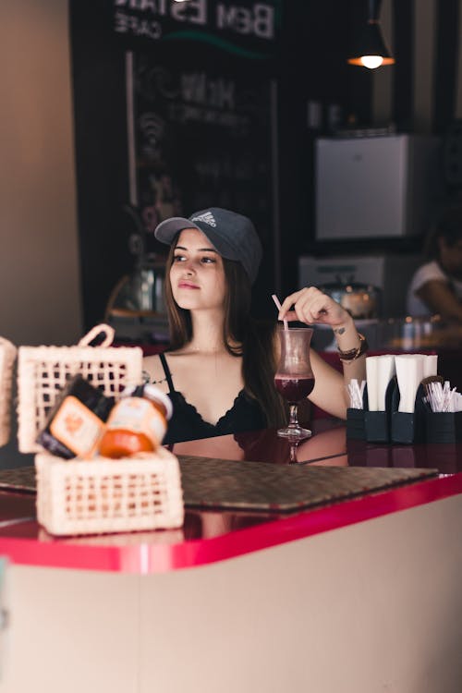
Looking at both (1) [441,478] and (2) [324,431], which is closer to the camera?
(1) [441,478]

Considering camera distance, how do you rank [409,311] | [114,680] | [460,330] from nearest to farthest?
[114,680] < [460,330] < [409,311]

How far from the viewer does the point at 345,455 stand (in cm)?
229

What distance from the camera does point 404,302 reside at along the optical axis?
278 inches

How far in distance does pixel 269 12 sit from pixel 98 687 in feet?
19.1

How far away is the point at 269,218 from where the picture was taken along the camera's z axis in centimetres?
706

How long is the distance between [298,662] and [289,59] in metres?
5.64

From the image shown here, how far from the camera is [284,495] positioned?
1743 millimetres

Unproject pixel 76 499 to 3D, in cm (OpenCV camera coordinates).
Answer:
(-21, 21, 155)

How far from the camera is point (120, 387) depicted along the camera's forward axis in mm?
2037

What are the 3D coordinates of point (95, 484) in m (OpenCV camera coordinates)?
(-0.19, 0.19, 1.53)

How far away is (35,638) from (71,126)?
4162 mm

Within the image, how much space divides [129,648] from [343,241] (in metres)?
5.79

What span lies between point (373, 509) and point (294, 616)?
35 cm

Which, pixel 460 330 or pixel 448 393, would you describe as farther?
pixel 460 330

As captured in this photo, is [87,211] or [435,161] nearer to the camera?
[87,211]

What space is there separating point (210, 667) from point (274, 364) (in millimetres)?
1348

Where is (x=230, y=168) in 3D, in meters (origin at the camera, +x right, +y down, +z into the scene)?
(0.00, -1.06, 6.68)

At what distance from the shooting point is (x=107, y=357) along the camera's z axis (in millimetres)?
1810

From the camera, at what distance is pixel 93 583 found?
1735 mm

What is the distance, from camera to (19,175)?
528 centimetres

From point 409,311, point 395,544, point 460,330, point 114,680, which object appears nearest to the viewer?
point 114,680

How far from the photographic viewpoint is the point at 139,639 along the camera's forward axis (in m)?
1.73
